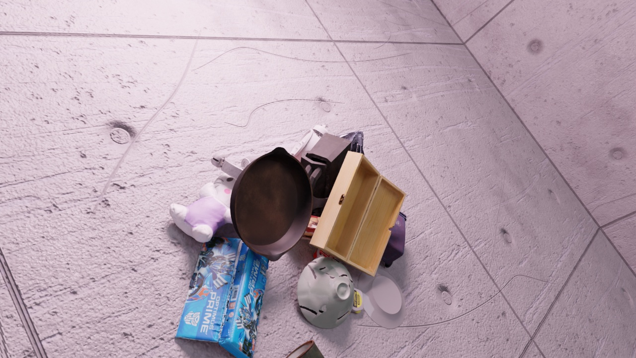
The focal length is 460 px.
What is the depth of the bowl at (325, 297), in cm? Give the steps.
Opposite edges: (325, 256), (325, 329)
Real span ≈ 17.1 cm
Span in pixels = 329 − 256 = 73 px
Depth = focal length × real span / span in pixels = 460 × 17.1 / 73 = 107.8 cm
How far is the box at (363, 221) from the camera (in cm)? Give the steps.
Opposite edges: (364, 156), (324, 252)
Real span ≈ 26.8 cm
Span in pixels = √((364 − 324)² + (252 − 156)²) = 104 px
Depth = focal length × real span / span in pixels = 460 × 26.8 / 104 = 118.5 cm
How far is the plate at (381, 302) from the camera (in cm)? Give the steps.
Opposite edges: (378, 268), (395, 328)
Real span ≈ 16.9 cm
Span in pixels = √((395 − 378)² + (328 − 268)²) = 62 px
Depth = focal length × real span / span in pixels = 460 × 16.9 / 62 = 125.4 cm
